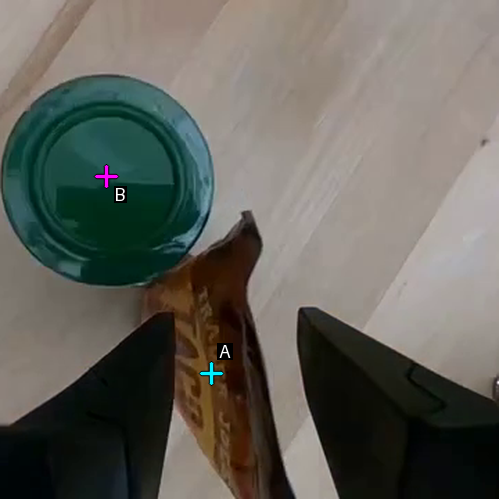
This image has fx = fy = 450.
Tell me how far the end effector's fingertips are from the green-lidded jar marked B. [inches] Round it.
Something like 2in.

